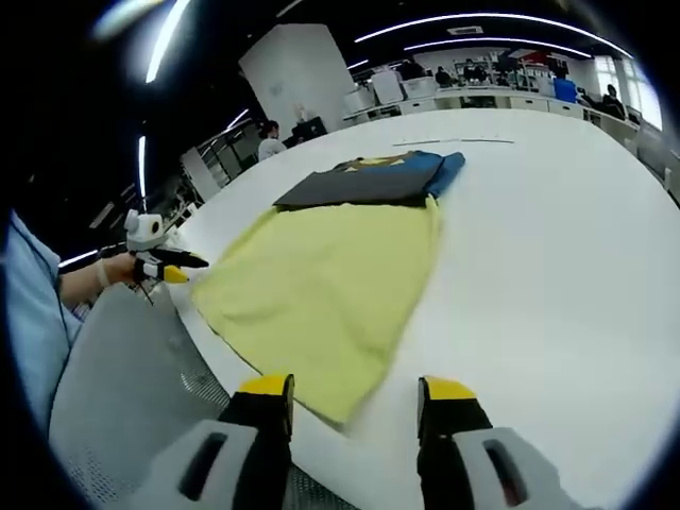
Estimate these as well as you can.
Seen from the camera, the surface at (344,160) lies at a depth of 20.3 inches.
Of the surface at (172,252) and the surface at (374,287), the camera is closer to the surface at (374,287).
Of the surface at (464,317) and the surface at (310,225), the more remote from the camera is the surface at (310,225).
